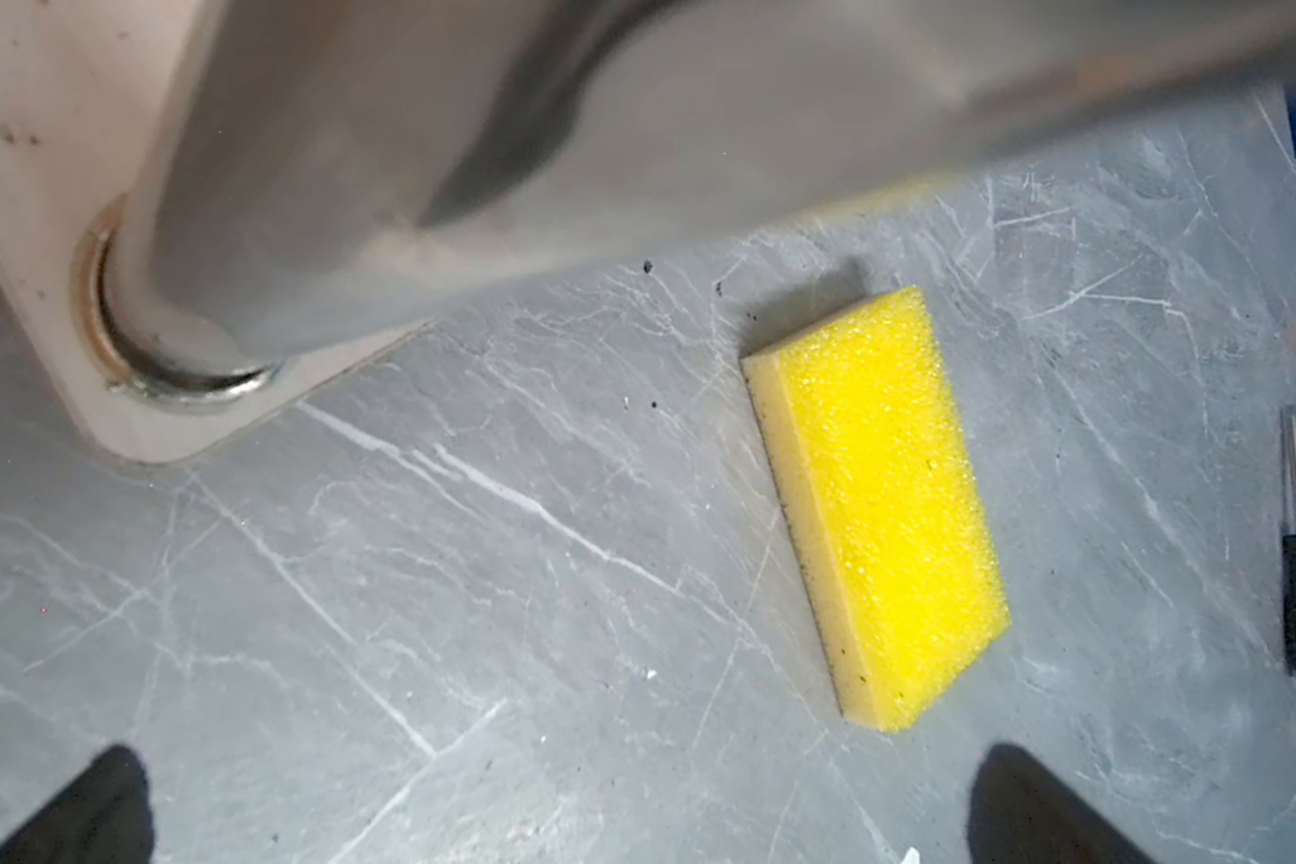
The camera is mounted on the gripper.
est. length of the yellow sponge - 121 mm.
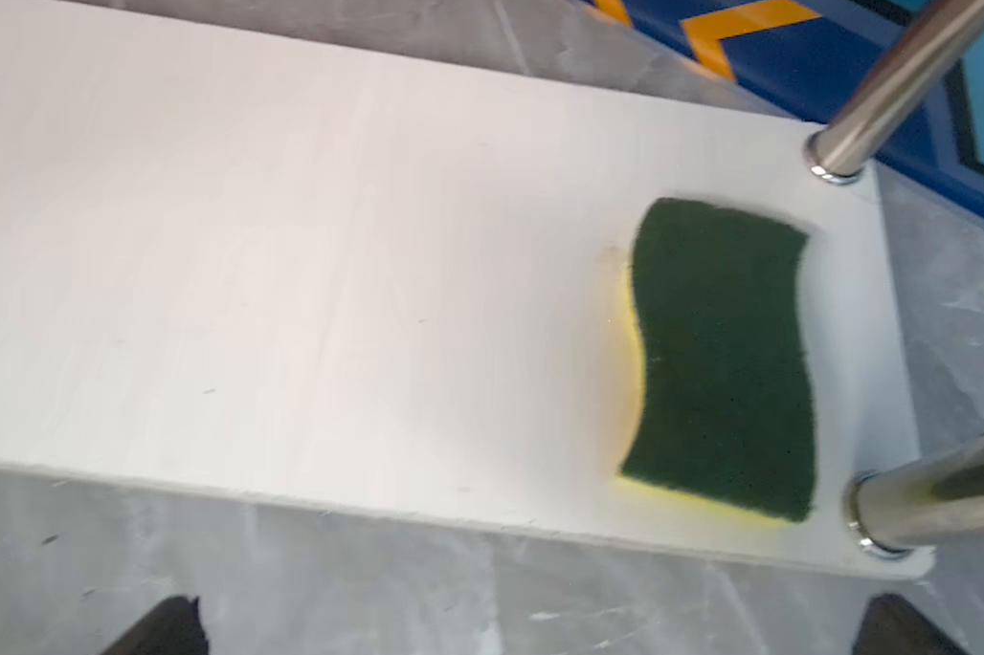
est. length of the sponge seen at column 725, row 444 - 109 mm.
